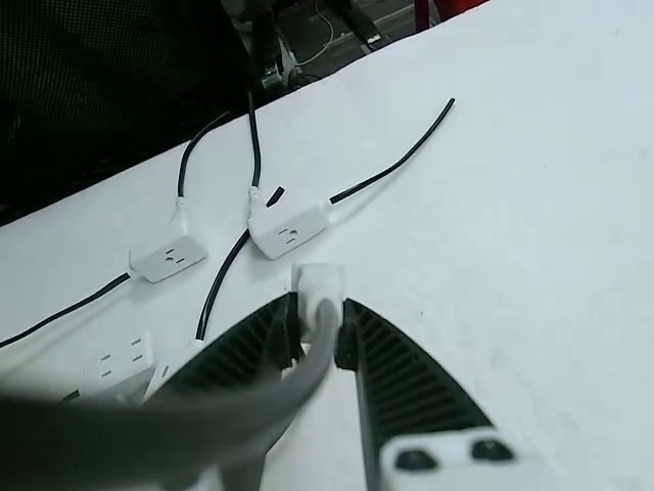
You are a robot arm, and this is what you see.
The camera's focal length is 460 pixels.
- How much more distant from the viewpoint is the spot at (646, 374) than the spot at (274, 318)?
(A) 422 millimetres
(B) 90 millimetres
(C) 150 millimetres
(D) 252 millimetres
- (B) 90 millimetres
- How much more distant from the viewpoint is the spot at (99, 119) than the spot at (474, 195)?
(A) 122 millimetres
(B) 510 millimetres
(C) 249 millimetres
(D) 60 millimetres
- (C) 249 millimetres
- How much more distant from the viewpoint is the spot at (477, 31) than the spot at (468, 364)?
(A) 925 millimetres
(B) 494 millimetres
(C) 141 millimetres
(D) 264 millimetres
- (C) 141 millimetres
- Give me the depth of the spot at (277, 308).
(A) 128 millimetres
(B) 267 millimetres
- (A) 128 millimetres
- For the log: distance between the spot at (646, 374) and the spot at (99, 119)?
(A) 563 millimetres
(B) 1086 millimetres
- (A) 563 millimetres
